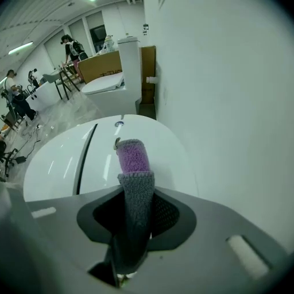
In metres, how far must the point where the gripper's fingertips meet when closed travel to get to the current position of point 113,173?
0.049

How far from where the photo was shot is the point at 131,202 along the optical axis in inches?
2.93

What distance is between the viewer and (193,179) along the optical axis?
14.3 centimetres

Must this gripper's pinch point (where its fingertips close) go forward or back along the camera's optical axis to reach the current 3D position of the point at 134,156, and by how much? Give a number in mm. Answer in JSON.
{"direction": "back", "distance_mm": 25}

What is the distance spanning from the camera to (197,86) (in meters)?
0.136

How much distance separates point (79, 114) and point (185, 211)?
5.037ft

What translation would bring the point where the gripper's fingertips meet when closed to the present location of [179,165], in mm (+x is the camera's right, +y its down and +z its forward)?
(78, -14, 48)

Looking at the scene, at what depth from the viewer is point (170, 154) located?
0.166 meters

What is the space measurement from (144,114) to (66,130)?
1.096 metres

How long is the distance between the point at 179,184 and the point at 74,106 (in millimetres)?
1914

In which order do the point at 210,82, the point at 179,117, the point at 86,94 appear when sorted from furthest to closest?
the point at 86,94
the point at 179,117
the point at 210,82

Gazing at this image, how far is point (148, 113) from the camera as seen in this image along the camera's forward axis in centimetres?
99.5

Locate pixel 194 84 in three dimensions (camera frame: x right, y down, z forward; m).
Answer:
(0.102, -0.127, 0.145)

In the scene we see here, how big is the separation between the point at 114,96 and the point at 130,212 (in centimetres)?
75.0

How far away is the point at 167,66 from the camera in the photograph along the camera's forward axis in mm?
303

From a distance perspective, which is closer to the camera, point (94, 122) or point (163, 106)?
point (94, 122)

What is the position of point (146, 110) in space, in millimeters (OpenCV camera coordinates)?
(1, -452, 1022)

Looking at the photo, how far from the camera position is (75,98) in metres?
1.326

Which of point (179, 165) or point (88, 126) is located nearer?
point (179, 165)

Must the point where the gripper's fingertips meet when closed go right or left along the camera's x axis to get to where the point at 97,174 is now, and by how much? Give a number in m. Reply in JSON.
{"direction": "left", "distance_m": 0.068}

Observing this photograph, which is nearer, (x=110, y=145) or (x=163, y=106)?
(x=110, y=145)

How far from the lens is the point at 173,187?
13.7 cm

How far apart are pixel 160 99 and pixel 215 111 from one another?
0.547 metres

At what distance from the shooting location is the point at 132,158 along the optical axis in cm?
8.2

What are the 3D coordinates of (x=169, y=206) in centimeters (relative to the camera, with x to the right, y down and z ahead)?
(1.9, 4.9, 6.4)

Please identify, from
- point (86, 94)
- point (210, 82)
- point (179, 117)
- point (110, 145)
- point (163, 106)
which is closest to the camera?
point (210, 82)

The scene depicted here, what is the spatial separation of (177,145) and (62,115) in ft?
6.057
